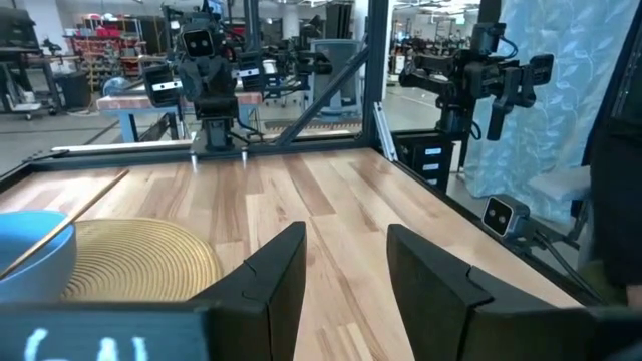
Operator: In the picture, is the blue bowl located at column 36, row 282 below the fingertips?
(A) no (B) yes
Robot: B
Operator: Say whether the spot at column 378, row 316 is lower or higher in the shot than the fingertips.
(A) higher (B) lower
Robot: B
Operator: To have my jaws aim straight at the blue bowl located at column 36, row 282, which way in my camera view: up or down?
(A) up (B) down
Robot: B
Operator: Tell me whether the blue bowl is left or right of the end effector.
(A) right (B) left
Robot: B
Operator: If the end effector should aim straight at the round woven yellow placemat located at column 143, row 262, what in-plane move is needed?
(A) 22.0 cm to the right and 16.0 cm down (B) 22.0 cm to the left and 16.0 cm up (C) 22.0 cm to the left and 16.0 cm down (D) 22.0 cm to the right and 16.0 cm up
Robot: C
